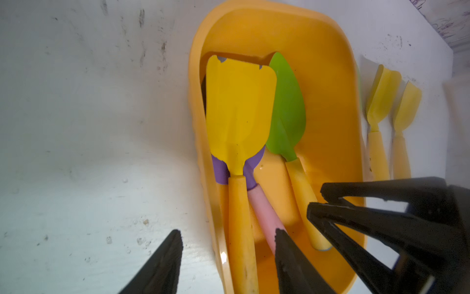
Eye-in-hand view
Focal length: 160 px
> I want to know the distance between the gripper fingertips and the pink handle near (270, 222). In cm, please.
It's 8.7 cm.
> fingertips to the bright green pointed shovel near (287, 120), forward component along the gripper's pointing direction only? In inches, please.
5.0 in along the approach axis.
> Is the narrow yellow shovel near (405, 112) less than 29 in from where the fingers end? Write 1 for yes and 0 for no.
1
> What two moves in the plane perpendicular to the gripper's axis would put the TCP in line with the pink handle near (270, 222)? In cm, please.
It's 3.9 cm right and 5.4 cm down.
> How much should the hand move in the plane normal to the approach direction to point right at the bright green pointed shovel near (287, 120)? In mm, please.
It's 67 mm right and 23 mm up.
